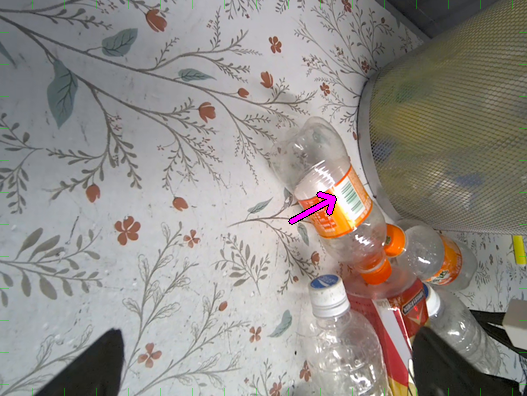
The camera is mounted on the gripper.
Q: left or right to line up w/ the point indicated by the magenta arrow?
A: right
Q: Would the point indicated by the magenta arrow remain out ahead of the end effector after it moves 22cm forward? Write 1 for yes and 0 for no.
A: 0
